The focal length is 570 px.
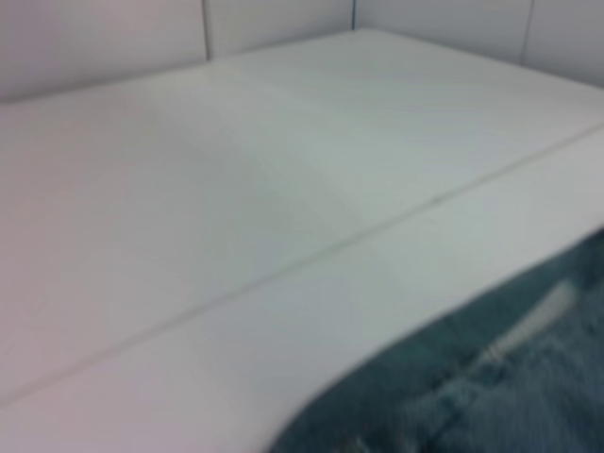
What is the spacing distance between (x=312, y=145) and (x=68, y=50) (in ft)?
1.388

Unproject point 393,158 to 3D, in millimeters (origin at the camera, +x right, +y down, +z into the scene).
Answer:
(116, -86, 687)

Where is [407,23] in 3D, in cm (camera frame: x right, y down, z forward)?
(22.5, -41.7, 116.7)

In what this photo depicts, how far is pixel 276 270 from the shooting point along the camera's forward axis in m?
0.492

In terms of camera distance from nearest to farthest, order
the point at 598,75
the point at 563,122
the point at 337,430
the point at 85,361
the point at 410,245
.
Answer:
the point at 337,430 < the point at 85,361 < the point at 410,245 < the point at 563,122 < the point at 598,75

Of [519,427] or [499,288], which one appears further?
[499,288]

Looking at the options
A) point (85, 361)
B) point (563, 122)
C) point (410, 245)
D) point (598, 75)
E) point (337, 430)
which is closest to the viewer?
point (337, 430)

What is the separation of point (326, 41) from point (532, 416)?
954 millimetres

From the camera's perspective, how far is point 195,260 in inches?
19.86

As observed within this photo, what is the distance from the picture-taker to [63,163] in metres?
0.669

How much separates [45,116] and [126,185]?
261 millimetres

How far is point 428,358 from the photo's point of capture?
393mm

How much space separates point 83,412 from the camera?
1.191ft

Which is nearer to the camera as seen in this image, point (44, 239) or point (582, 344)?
point (582, 344)

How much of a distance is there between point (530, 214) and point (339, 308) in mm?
247

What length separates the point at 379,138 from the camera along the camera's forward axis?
740 mm

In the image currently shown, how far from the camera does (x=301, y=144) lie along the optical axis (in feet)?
2.366

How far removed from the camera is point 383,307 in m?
0.451

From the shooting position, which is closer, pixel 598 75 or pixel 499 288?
pixel 499 288

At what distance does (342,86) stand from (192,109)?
9.69 inches

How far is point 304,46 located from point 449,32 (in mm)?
279

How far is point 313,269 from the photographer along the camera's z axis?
1.619 ft

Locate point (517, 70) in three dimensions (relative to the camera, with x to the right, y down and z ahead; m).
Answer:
(0.380, -0.273, 0.994)
